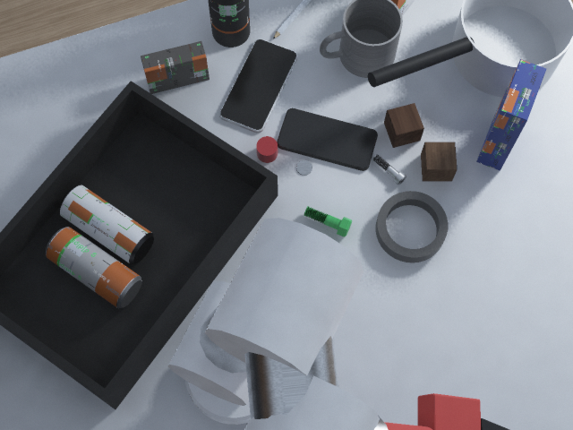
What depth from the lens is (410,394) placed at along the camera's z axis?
1.286 m

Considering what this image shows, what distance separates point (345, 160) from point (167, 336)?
0.365 m

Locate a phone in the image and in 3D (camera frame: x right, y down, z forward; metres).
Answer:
[327, 139], at (0.061, -0.113, 1.413)

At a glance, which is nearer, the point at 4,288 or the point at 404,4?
the point at 4,288

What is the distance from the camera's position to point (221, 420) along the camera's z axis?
4.092ft

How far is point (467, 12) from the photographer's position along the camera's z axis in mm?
1479

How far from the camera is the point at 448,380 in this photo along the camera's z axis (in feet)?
4.244

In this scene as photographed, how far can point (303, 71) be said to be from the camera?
1.463 m

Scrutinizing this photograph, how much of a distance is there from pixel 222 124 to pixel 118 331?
349 millimetres

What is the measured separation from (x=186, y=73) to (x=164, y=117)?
8.6 centimetres

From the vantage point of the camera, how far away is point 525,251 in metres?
1.361

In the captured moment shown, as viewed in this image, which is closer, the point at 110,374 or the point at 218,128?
the point at 110,374

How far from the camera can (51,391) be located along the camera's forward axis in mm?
1284

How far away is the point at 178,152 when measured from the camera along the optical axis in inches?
55.48

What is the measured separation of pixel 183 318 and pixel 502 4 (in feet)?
2.311

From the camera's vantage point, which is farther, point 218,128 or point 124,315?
point 218,128

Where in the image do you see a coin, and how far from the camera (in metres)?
(303,167), 1.403 metres

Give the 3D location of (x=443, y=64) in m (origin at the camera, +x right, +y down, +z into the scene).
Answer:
(0.244, -0.233, 1.469)

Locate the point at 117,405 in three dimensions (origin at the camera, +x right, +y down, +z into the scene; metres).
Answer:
(-0.227, 0.255, 1.272)
